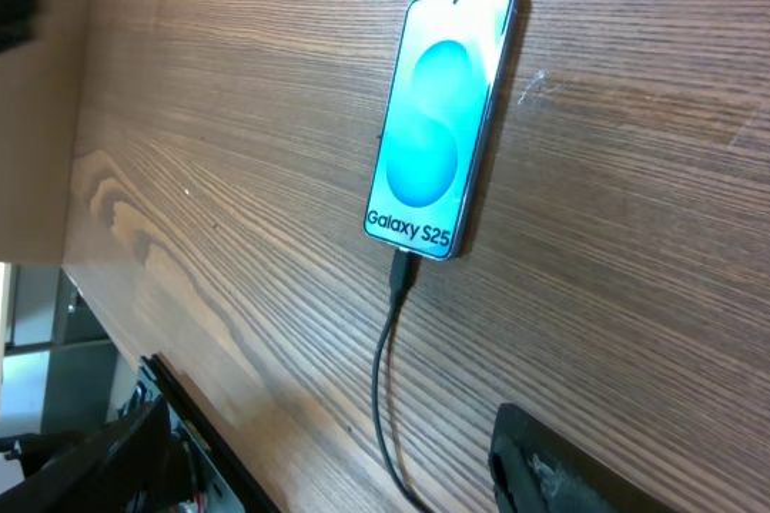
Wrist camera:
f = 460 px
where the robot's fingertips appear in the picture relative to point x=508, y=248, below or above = below
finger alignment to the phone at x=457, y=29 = 6.8 centimeters to the right / 7.9 centimeters up
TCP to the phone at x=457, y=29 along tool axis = 20.9 centimeters
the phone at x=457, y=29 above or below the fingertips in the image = above
